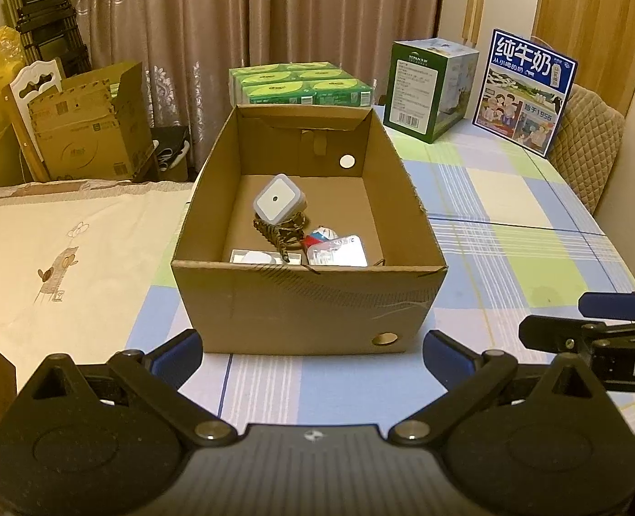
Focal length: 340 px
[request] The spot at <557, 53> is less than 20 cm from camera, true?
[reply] no
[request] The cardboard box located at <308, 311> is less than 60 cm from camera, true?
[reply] yes
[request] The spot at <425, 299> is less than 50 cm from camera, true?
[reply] yes
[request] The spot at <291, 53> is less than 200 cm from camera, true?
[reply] yes
